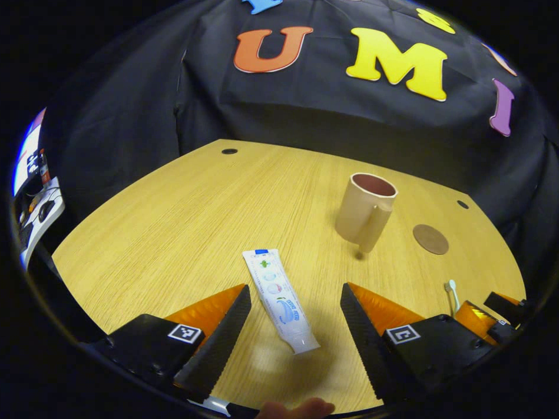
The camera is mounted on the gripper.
Input: Which of these is closer to the viewer: the beige cup at [365, 209] or the white toothpaste tube at [280, 300]?
A) the beige cup B) the white toothpaste tube
Output: B
Input: If I'm looking through this camera, how far away is pixel [446, 156]?
A) 0.44 meters B) 1.05 meters C) 0.28 meters D) 0.68 meters
Output: A
Input: Depth estimate for the round brown coaster at [430, 239], please.
A) 0.13 meters B) 0.26 meters C) 0.07 meters D) 0.52 meters
Output: B
Input: Is pixel [300, 158] farther from the camera than the wooden desktop at [172, 220], or is it the other way around?
A) pixel [300, 158] B) the wooden desktop at [172, 220]
Output: A
Input: What's the z-distance of pixel [313, 103] from the camera?
A) 0.94 meters B) 1.74 meters C) 0.51 meters
Output: C
Input: quick check: pixel [223, 158] or pixel [235, 113] closer to cam?
A) pixel [235, 113] B) pixel [223, 158]
Output: B
